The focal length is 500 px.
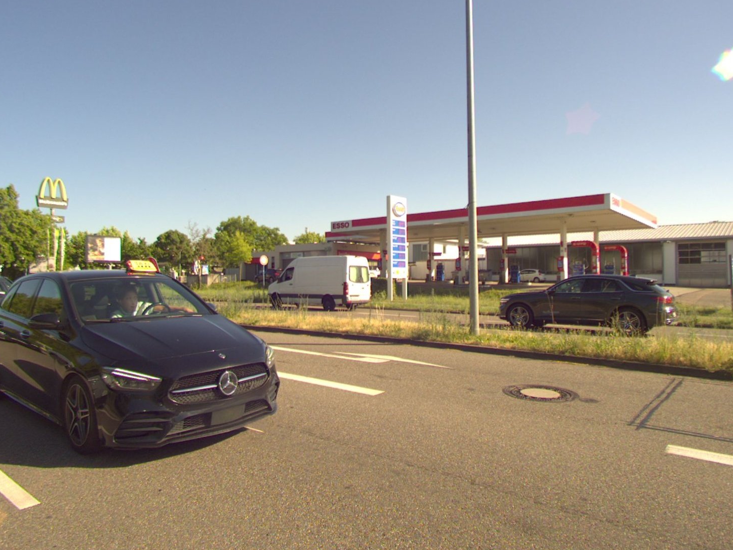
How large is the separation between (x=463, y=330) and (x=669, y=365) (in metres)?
3.54

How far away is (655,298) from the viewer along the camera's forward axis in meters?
13.4

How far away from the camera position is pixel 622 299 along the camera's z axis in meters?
13.9

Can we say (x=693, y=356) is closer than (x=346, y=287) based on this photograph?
Yes

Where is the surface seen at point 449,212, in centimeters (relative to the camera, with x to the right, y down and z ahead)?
(623, -459, 3835)

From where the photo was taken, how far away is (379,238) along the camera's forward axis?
50.8m

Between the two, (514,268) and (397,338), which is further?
(514,268)

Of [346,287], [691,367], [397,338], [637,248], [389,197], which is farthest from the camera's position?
[637,248]

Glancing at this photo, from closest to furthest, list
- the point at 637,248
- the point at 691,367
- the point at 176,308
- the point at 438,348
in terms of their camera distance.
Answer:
the point at 176,308
the point at 691,367
the point at 438,348
the point at 637,248

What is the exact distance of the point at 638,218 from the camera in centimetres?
3771

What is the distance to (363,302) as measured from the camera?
22538mm

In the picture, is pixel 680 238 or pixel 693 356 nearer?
pixel 693 356

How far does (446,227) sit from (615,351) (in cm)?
3450

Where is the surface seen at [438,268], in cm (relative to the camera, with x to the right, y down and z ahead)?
(747, -67, 5280)

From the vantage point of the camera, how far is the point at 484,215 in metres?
36.6

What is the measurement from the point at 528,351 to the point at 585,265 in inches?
1183

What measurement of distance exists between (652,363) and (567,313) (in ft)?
23.4

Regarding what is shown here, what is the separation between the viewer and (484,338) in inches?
375

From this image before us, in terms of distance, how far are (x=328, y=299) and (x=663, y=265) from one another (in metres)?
40.5

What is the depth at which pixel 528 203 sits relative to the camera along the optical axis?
34.6m

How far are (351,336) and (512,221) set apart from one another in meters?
29.9

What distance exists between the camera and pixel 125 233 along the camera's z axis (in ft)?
226

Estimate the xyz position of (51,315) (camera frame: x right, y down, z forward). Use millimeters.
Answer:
(-3339, 418, 5133)
